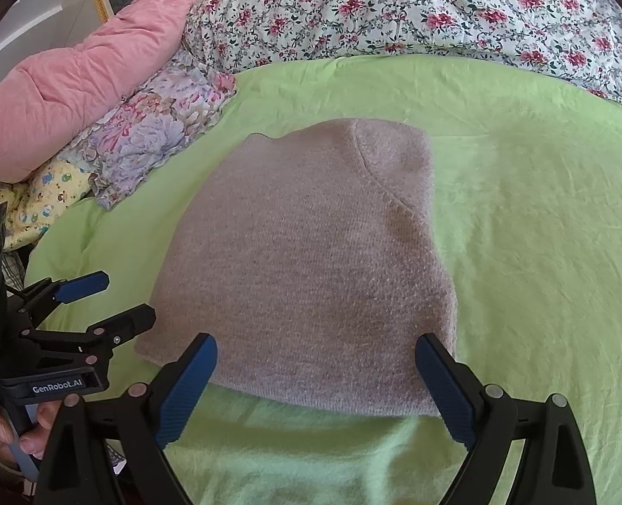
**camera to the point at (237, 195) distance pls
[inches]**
8.8in

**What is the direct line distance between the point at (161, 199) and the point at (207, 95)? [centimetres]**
35.4cm

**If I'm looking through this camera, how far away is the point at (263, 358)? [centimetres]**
14.7cm

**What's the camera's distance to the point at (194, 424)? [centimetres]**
15.3cm

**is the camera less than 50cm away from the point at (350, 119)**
Yep

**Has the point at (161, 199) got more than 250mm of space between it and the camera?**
Yep

